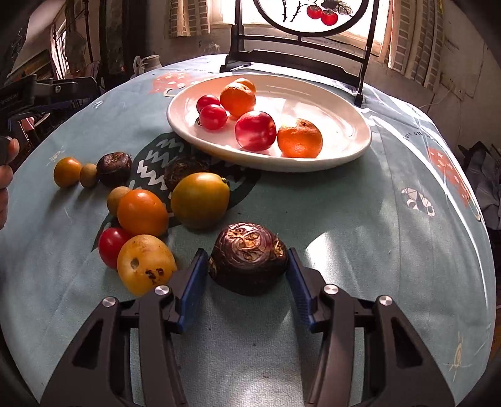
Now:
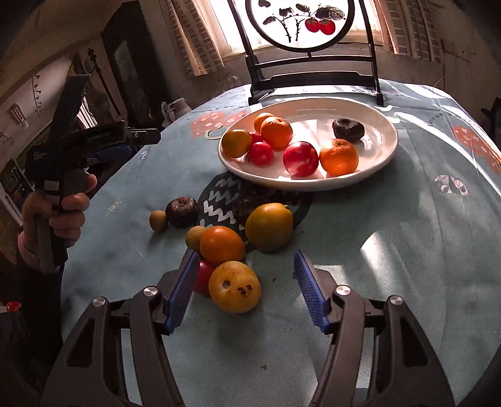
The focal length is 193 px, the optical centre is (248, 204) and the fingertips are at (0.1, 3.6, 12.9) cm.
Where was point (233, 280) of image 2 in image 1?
[143, 259]
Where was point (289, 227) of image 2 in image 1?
[223, 204]
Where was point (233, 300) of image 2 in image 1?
[140, 284]
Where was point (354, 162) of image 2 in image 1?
[316, 148]
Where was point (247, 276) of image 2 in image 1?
[160, 257]
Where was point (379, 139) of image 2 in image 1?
[349, 134]
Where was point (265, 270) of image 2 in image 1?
[187, 252]
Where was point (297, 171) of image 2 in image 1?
[249, 143]
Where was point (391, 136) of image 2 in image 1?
[363, 135]
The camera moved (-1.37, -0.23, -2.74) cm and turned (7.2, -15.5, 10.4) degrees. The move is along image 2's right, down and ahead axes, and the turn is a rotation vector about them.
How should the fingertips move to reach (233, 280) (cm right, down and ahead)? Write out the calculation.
In image 1: (143, 259)
Lens distortion: too large to triangulate
Estimated depth: about 12.2 cm
Right of the camera: about -1.0 cm
Down from the camera: about 5.1 cm
Offset = (right, down, depth) - fingertips = (-1.0, 5.1, 12.2) - (0.1, 3.6, 12.9) = (-1.1, 1.5, -0.7) cm
Is that point where the fingertips would close? maybe
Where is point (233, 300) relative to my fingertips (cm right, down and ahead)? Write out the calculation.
In image 1: (140, 284)
Lens distortion: too large to triangulate
Estimated depth: about 11.5 cm
Right of the camera: about -1.0 cm
Down from the camera: about 6.3 cm
Offset = (right, down, depth) - fingertips = (-1.0, 6.3, 11.5) - (0.1, 3.6, 12.9) = (-1.1, 2.7, -1.4) cm
Is that point where the fingertips would close? no
